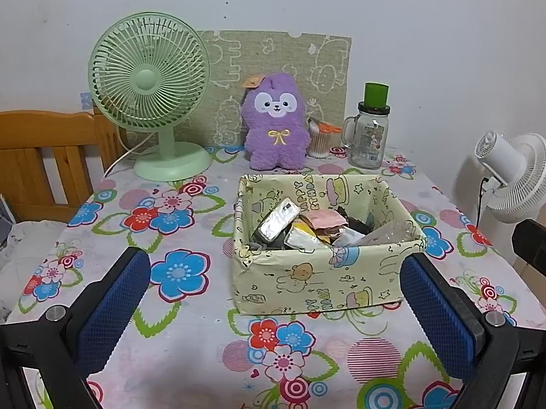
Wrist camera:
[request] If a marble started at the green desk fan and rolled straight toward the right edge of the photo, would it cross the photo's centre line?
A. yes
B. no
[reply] A
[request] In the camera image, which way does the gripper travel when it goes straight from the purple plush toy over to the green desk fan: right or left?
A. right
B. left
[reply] B
